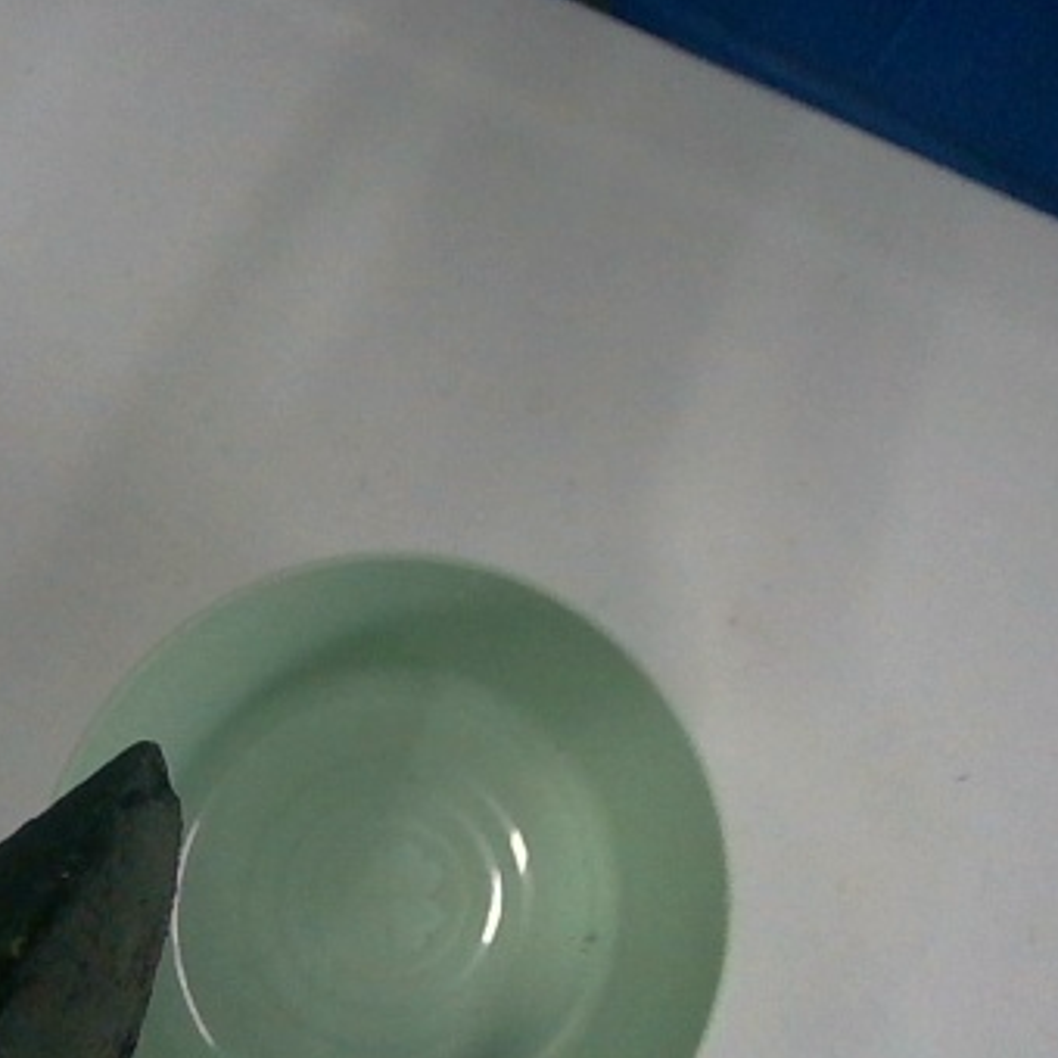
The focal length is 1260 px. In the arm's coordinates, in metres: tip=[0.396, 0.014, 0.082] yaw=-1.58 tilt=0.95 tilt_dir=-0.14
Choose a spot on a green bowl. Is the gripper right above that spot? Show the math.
Green bowl: pixel (409, 875)
Going straight down, the gripper lands at: (492, 955)
Offset right in the picture ≈ -0.017 m
Offset up in the picture ≈ 0.014 m
Picture right, in the arm's axes = (cos(yaw), sin(yaw)) = (cos(-1.58), sin(-1.58)) = (-0.009, -1.000)
Picture up, in the arm's axes = (-sin(yaw), cos(yaw)) = (1.000, -0.009)
Move = offset right × picture right + offset up × picture up = -0.017 × (-0.009, -1.000) + 0.014 × (1.000, -0.009) = (0.014, 0.017) m
Target = tip + move = (0.396, 0.014) + (0.014, 0.017) = (0.410, 0.031) m
Length of the move = √(0.014² + 0.017²) = 0.022 m
Lined up (within 0.02 m)? 0.022 ≥ 0.02, so no
